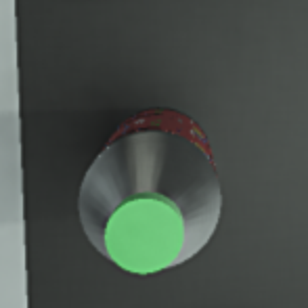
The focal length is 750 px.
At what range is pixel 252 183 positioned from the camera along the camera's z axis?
0.51 metres

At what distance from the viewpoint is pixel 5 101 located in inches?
19.82

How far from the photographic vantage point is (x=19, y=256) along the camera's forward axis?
0.52 meters

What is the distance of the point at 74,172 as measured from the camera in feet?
1.67

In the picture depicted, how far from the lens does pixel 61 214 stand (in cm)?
51.3

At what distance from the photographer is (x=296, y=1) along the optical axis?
1.592 feet

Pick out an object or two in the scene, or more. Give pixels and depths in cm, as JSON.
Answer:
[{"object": "bottle", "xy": [154, 175], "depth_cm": 34.0}]
